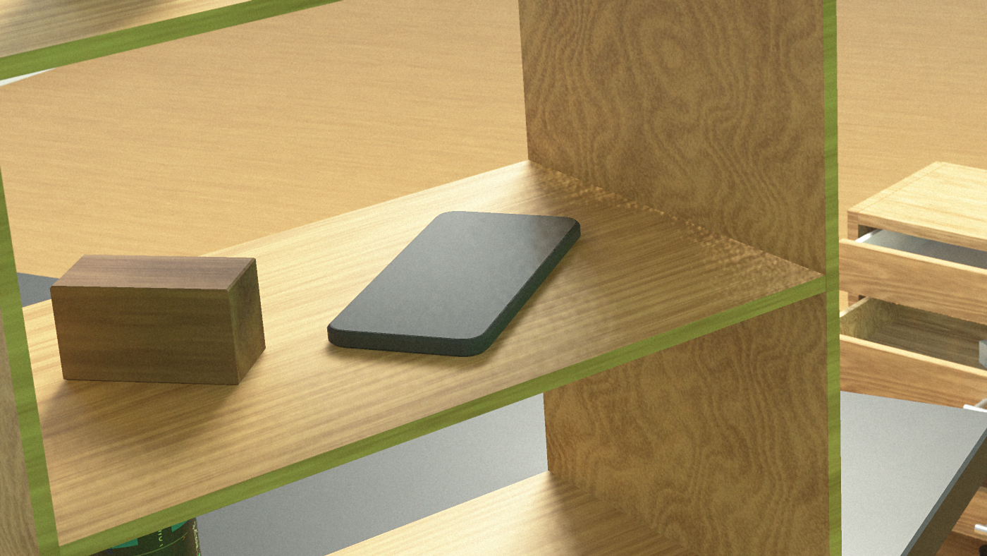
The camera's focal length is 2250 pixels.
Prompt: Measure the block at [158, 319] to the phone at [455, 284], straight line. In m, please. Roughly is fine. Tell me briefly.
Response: roughly 0.14 metres

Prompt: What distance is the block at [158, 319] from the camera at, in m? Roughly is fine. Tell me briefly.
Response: 0.94 metres from the camera.

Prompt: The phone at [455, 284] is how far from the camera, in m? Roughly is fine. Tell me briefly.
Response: Around 1.01 metres.

